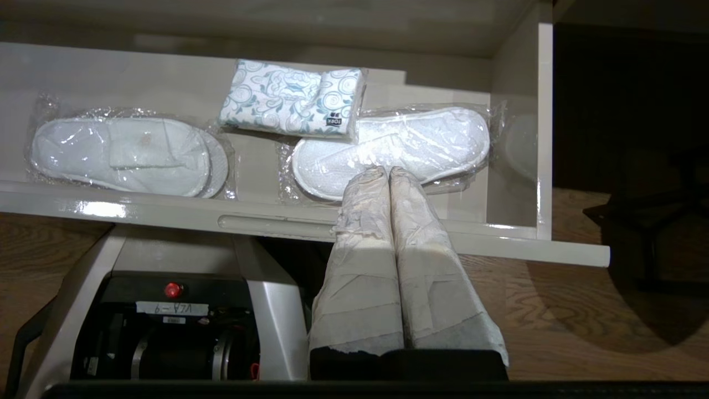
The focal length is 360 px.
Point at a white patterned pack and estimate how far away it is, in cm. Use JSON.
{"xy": [284, 100], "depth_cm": 49.6}
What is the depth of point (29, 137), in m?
0.51
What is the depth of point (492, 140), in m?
0.51
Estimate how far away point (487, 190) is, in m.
0.51
